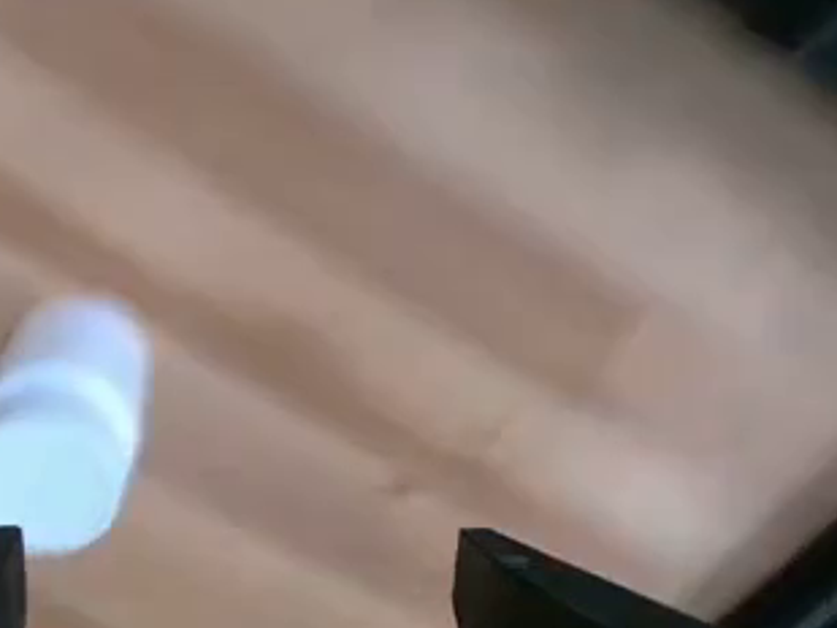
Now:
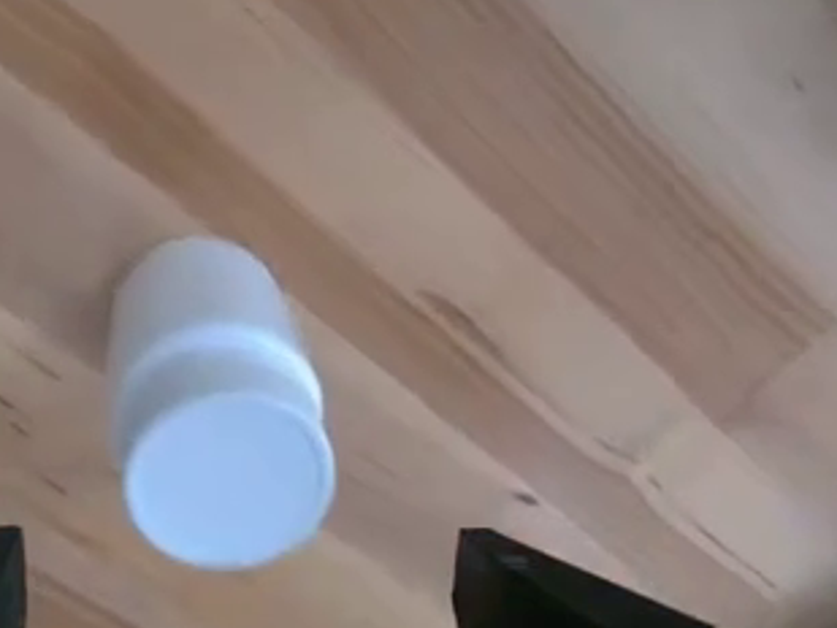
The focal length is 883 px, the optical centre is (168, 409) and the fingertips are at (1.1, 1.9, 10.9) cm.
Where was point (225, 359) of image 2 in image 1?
[34, 390]
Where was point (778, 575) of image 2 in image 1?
[668, 542]
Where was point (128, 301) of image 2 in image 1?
[12, 346]
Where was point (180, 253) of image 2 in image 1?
[52, 307]
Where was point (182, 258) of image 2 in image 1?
[51, 312]
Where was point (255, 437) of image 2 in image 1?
[46, 448]
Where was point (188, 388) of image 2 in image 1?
[2, 415]
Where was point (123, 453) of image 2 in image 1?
out of view
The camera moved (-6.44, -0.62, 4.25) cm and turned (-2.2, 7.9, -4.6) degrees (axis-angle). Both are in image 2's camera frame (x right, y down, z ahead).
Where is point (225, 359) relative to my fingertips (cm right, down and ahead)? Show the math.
Match in image 1: (34, 390)
Lens distortion: small
Corrected for the turn = (34, 390) rotated by (2.2, -7.9, 4.6) degrees = (-91, 339)
Disparity in x = -91 - 225 = -316 px
Pixels from centre = -91 - 168 = -259 px
Depth = (focal length · move right - pixels from centre · move ahead) / disparity = (883 · (-6.44) - (-259) · 4.25) / (-316) = (-5686.52 - (-1100.75)) / (-316) = -4585.77 / (-316) = 14.5 cm
Right of the camera = (x - centre x) · depth / focal length = (225 - 168) · 14.5 / 883 = 0.9 cm
Down from the camera = (y - centre y) · depth / focal length = (359 - 409) · 14.5 / 883 = -0.8 cm
From the fingertips = (right, down, depth) - fingertips = (0.9, -0.8, 14.5) - (1.1, 1.9, 10.9) = (-0.2, -2.7, 3.6) cm
Would the fingertips close on that exact spot? no
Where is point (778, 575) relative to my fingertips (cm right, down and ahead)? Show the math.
Match in image 1: (668, 542)
Lens distortion: small
Corrected for the turn = (668, 542) rotated by (2.2, -7.9, 4.6) degrees = (506, 532)
Disparity in x = 506 - 778 = -272 px
Pixels from centre = 506 - 168 = 338 px
Depth = (focal length · move right - pixels from centre · move ahead) / disparity = (883 · (-6.44) - 338 · 4.25) / (-272) = (-5686.52 - 1436.5) / (-272) = -7123.02 / (-272) = 26.2 cm
Right of the camera ≈ 18.3 cm
Down from the camera ≈ 5.0 cm
From the fingertips = (right, down, depth) - fingertips = (18.3, 5.0, 26.2) - (1.1, 1.9, 10.9) = (17.2, 3.1, 15.3) cm
Would the fingertips close on that exact spot? no
